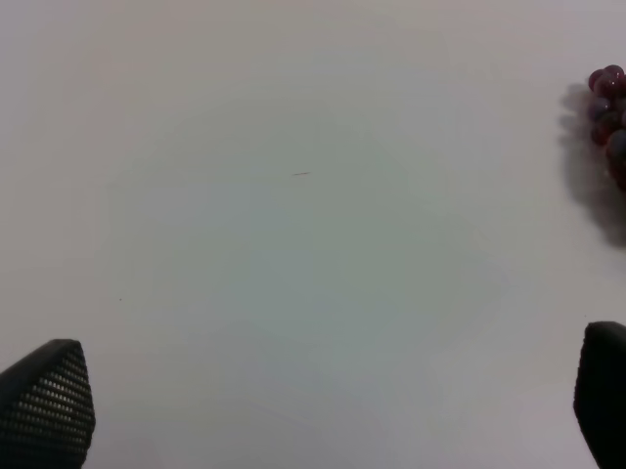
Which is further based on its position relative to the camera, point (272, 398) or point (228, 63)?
point (228, 63)

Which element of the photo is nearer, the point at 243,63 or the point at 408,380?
the point at 408,380

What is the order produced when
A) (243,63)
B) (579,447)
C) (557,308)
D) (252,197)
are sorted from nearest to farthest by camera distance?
(579,447), (557,308), (252,197), (243,63)

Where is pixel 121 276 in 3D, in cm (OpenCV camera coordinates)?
(-13.4, 2.8, 41.3)

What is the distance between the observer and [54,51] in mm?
539

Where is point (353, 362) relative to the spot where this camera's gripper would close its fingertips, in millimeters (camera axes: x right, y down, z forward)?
(20, 52, 256)

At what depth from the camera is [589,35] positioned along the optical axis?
53.8 cm

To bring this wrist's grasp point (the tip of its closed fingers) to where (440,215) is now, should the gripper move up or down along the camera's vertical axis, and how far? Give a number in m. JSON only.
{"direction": "up", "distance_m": 0.043}

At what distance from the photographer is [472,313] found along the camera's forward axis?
39.4 centimetres

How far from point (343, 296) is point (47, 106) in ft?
0.987

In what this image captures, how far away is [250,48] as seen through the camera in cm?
53.7

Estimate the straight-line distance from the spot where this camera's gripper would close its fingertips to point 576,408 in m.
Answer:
0.050

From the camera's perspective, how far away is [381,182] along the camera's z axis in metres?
0.454

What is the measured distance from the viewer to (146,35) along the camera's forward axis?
0.549 m

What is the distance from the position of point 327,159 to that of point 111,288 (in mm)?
185

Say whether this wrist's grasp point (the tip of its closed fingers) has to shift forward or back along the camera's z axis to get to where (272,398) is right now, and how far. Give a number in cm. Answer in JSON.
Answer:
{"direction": "forward", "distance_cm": 24.5}

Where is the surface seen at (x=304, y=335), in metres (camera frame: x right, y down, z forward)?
(-0.007, 0.065, 0.387)

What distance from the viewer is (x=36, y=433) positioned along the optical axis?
10.0 cm

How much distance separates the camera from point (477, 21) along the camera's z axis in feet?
1.808

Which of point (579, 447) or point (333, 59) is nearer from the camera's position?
point (579, 447)

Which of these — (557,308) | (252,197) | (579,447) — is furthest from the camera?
(252,197)

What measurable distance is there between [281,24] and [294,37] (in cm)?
2.2

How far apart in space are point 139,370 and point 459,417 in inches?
7.79

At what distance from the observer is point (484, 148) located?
0.470 meters

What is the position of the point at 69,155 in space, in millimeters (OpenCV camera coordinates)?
(-193, -63, 472)

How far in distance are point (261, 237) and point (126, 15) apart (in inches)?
11.23

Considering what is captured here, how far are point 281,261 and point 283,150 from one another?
0.333 ft
